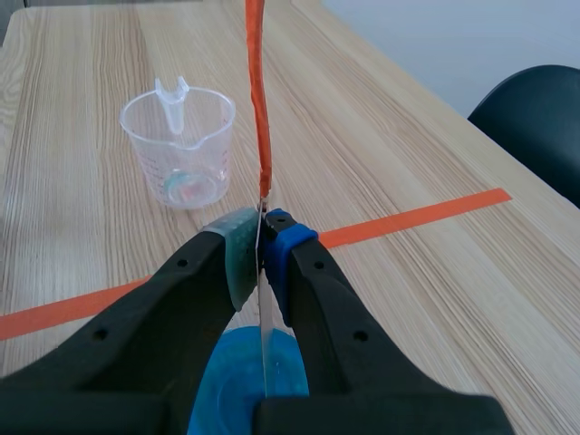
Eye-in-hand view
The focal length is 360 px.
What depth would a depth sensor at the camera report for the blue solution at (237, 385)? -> approximately 8.7 inches
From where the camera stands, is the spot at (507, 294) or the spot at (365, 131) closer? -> the spot at (507, 294)
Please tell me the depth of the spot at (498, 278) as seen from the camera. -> approximately 12.3 inches
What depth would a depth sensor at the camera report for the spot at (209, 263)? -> approximately 3.6 inches
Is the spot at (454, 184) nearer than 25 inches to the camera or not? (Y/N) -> Y
